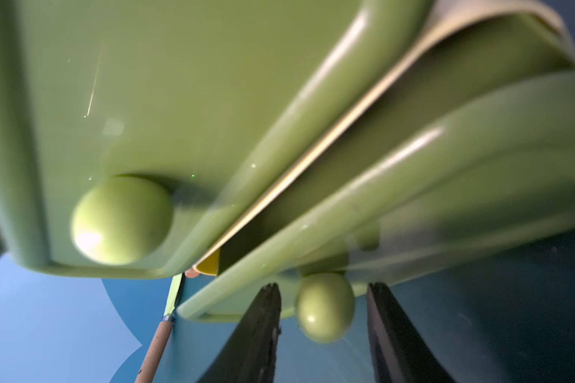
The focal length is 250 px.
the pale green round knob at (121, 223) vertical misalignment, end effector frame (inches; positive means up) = 2
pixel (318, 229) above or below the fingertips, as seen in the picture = above
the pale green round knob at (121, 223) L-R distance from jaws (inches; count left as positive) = 2
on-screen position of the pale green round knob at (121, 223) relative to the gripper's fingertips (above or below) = above
